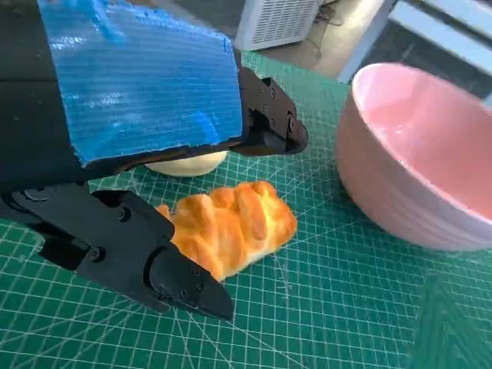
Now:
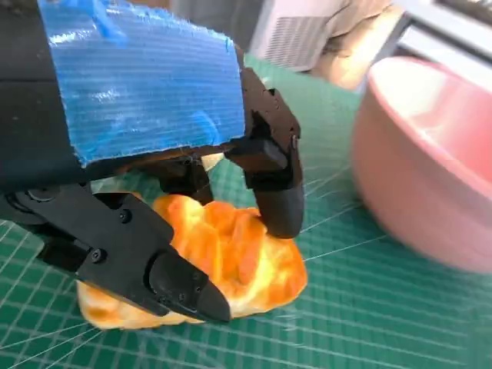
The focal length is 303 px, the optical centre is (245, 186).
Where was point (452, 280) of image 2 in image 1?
[414, 253]
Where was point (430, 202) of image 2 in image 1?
[393, 196]
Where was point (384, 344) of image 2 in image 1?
[356, 305]
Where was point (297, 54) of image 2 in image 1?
[289, 25]
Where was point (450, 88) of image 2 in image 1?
[422, 87]
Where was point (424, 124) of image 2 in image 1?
[399, 120]
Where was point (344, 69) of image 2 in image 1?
[337, 39]
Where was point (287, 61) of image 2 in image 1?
[278, 32]
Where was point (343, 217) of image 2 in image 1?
[327, 204]
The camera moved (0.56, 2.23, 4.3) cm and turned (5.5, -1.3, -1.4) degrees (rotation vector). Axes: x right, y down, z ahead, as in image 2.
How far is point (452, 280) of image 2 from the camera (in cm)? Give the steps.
In image 1: (414, 253)
Lens distortion: small
Corrected for the turn = (414, 253) rotated by (-5.5, 1.3, 1.4) degrees = (426, 290)
Disparity in x = 426 - 452 = -26 px
Pixels from centre = 426 - 245 = 181 px
Depth = (focal length * move right - pixels from centre * move ahead) / disparity = (303 * 0.56 - 181 * 4.3) / (-26) = (169.68 - 778.3) / (-26) = -608.62 / (-26) = 23.4 cm
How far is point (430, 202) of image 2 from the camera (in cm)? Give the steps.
In image 1: (393, 196)
Lens distortion: small
Corrected for the turn = (393, 196) rotated by (-5.5, 1.3, 1.4) degrees = (402, 229)
Disparity in x = 402 - 430 = -28 px
Pixels from centre = 402 - 245 = 157 px
Depth = (focal length * move right - pixels from centre * move ahead) / disparity = (303 * 0.56 - 157 * 4.3) / (-28) = (169.68 - 675.1) / (-28) = -505.42 / (-28) = 18.1 cm
